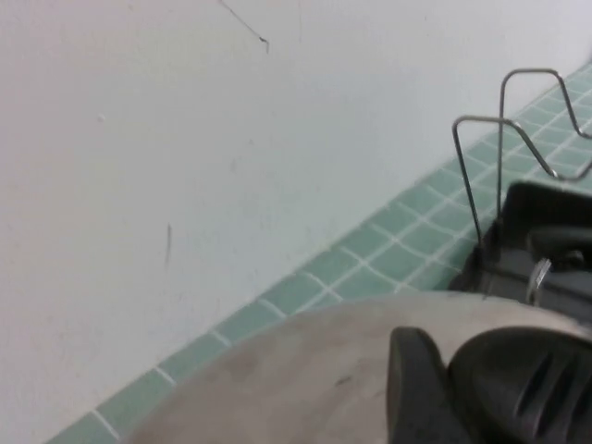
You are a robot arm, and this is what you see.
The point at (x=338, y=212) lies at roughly 530 mm from the camera.
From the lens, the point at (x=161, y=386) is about 403 mm away.
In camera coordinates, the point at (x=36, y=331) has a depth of 325 mm.
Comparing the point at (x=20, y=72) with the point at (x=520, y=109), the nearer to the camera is the point at (x=20, y=72).
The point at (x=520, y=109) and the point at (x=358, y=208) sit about 392 mm from each other.
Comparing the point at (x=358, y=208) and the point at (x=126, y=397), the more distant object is the point at (x=358, y=208).
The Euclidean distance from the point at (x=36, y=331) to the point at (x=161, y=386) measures 109 mm.
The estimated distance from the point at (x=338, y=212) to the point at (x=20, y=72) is 316 mm.
